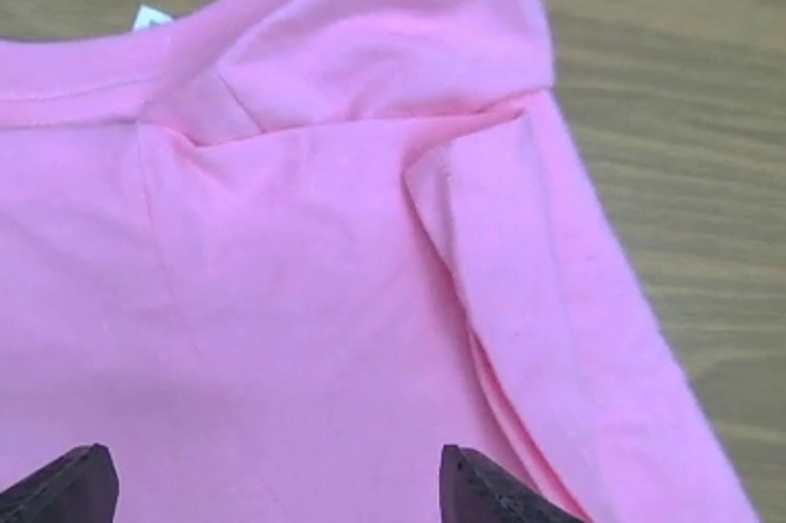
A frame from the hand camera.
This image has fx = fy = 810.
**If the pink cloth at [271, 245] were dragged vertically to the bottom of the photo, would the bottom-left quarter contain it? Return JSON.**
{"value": "yes"}

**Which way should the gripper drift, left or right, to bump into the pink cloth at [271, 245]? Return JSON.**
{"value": "left"}

